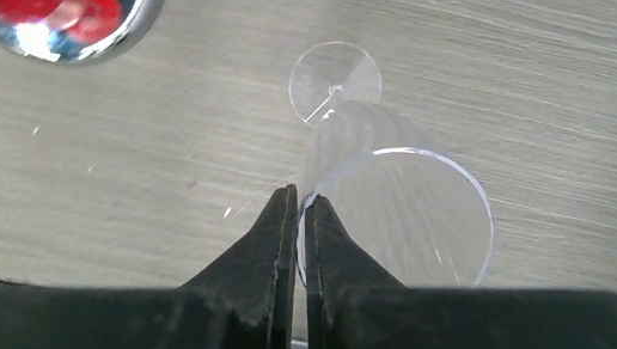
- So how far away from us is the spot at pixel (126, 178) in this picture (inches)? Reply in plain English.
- Relative to the camera, the spot at pixel (126, 178) sits at a depth of 16.0 inches.
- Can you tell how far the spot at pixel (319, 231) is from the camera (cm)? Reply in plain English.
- The spot at pixel (319, 231) is at a depth of 11.0 centimetres.
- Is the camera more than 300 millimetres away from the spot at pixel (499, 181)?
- Yes.
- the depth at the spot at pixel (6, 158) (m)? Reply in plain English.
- The camera is separated from the spot at pixel (6, 158) by 0.399 metres.
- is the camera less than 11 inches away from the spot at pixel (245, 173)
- No.
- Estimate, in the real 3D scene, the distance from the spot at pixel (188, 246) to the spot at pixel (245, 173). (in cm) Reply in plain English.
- The estimated distance from the spot at pixel (245, 173) to the spot at pixel (188, 246) is 7.7 centimetres.
